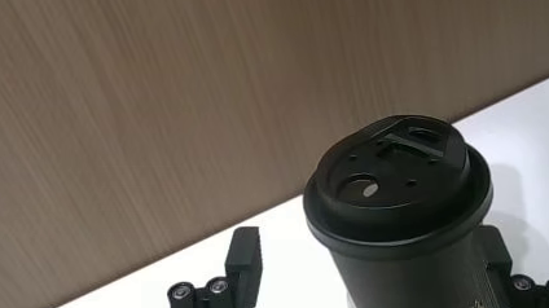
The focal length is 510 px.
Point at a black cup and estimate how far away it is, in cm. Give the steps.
Location: (398, 194)
Edge pixels: (340, 272), (491, 187)
Apparent size = sqrt((491 - 340)^2 + (272 - 187)^2) = 173 px
Physical size ≈ 7.5 cm
Depth = focal length * physical size / apparent size = 510 * 7.5 / 173 = 22.1 cm
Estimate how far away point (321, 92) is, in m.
0.397
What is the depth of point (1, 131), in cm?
30.7
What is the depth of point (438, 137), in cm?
23.1
